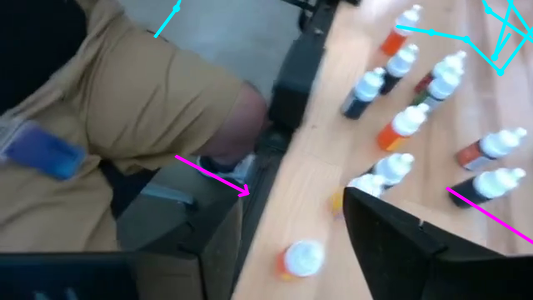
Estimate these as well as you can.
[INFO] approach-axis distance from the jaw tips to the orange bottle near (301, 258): 0.01 m
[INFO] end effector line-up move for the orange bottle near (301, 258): 0.01 m right, 0.04 m down
